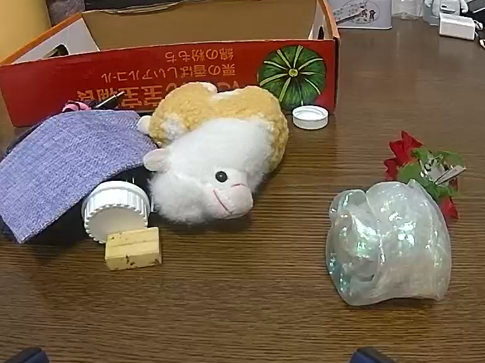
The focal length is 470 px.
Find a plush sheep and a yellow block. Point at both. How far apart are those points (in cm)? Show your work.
Plush sheep: pixel (221, 144), depth ≈ 26.9 cm
Yellow block: pixel (130, 249), depth ≈ 26.2 cm
Difference across the image ≈ 7.9 cm
Depth difference = 26.9 - 26.2 = 0.7 cm
Total distance = √(difference across the image² + depth difference²) = √(7.9² + 0.7²) = 7.9 cm
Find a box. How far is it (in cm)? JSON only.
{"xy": [140, 53], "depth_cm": 38.1}
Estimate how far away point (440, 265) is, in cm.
19.2
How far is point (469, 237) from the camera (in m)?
0.253
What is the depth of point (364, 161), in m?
0.330
